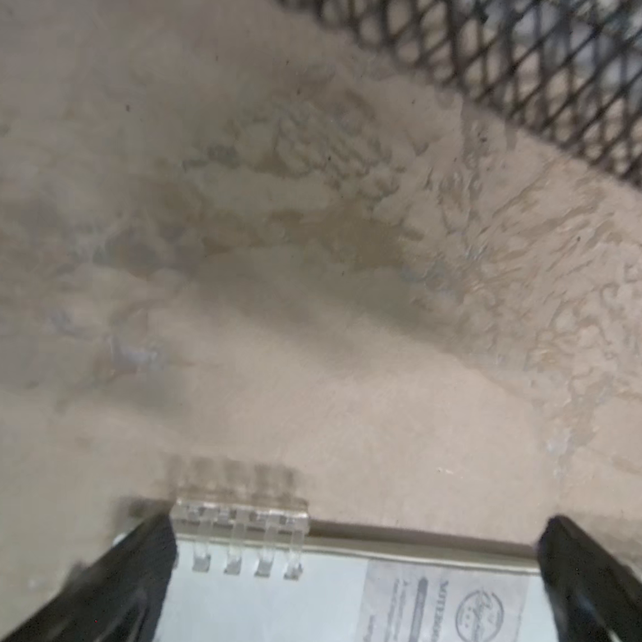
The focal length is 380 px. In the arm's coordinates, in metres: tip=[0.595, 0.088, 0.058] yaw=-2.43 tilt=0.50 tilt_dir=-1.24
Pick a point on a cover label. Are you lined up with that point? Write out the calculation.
Cover label: pixel (441, 611)
Spot straight below the gripper: (345, 481)
Gap right in the image ≈ 0.033 m
Gap up in the image ≈ -0.044 m
Image right, in the arm's axes = (cos(yaw), sin(yaw)) = (cos(-2.43), sin(-2.43)) = (-0.757, -0.653)
Image up, in the arm's axes = (-sin(yaw), cos(yaw)) = (0.653, -0.757)
Move = gap right × image right + gap up × image up = 0.033 × (-0.757, -0.653) + (-0.044) × (0.653, -0.757) = (-0.054, 0.012) m
Goal = tip + move = (0.595, 0.088) + (-0.054, 0.012) = (0.541, 0.100) m
Distance to move = √((-0.054)² + 0.012²) = 0.055 m
Lined up (within 0.02 m)? 0.055 ≥ 0.02, so no
